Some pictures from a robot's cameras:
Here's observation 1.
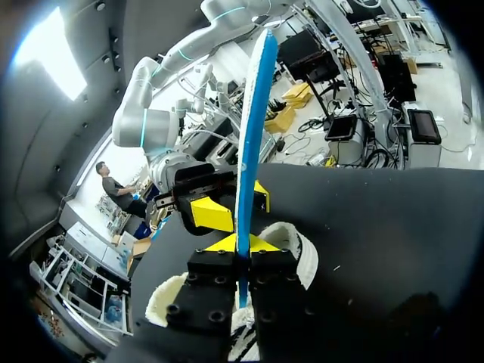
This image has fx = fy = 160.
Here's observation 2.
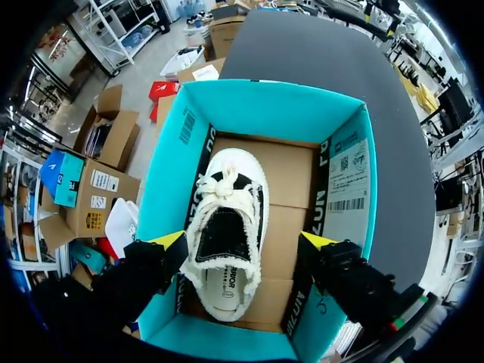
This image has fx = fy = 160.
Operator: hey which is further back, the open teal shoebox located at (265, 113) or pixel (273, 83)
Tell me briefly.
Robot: It would be the open teal shoebox located at (265, 113).
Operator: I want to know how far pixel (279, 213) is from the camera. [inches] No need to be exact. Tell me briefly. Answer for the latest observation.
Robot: I'd say 10 inches.
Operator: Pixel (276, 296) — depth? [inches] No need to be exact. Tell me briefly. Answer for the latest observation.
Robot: It's 9 inches away.
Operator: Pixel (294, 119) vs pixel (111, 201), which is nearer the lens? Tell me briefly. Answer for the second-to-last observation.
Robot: Pixel (294, 119) is nearer.
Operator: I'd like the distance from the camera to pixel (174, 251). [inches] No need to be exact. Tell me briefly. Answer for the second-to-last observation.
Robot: Maybe 16 inches.
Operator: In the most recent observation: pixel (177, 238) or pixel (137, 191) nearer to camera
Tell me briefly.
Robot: That's pixel (177, 238).
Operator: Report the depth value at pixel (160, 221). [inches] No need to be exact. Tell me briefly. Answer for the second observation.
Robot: Somewhere near 6 inches.
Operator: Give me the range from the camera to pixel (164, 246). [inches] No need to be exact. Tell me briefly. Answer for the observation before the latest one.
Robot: Approximately 18 inches.
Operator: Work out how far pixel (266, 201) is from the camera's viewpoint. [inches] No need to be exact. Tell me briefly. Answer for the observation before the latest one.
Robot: It's about 7 inches away.
